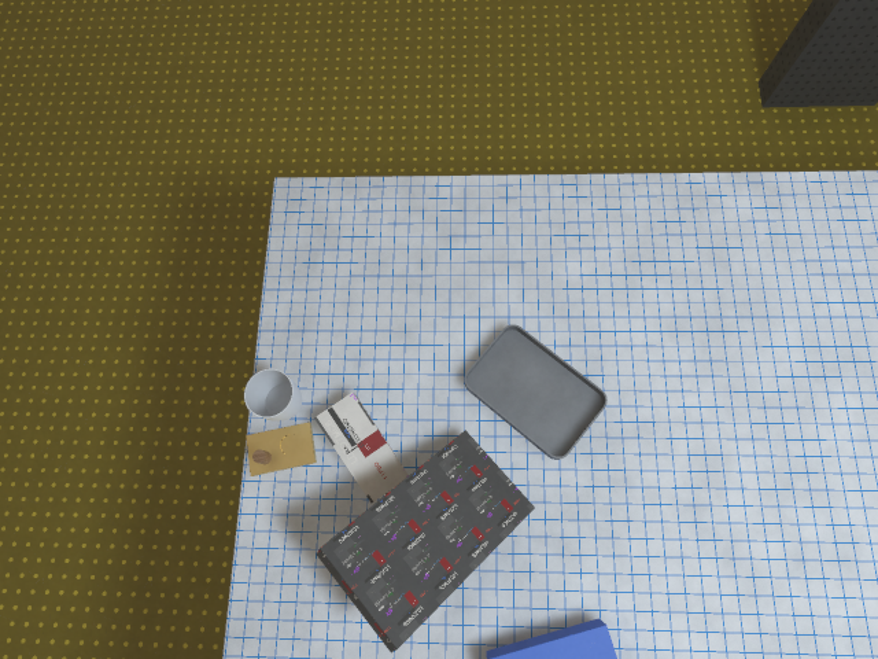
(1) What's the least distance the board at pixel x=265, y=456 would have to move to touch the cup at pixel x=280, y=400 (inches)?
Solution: 0.4in.
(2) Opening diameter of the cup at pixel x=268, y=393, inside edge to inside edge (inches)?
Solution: 2.4in.
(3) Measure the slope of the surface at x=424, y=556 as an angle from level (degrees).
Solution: 27°.
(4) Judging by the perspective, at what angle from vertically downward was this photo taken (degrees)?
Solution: 17°.
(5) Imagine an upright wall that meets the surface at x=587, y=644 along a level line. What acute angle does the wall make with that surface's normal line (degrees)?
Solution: 0°.
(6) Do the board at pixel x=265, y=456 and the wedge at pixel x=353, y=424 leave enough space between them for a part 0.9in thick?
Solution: No.
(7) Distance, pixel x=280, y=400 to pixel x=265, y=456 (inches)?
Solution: 3.3in.
